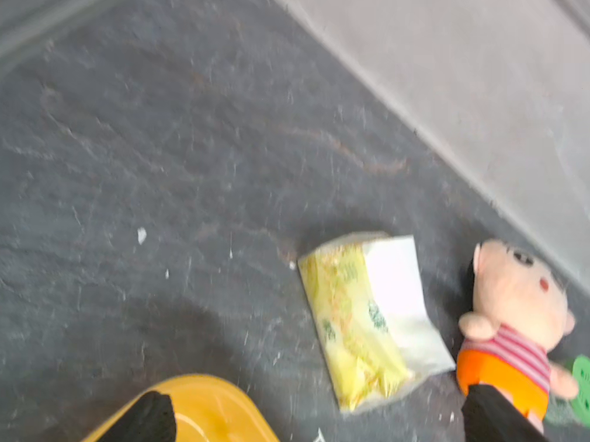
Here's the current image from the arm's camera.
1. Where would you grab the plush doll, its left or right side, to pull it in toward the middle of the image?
Left.
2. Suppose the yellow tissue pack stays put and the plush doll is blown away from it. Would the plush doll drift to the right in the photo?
Yes.
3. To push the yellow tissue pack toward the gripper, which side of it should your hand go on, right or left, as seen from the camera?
Right.
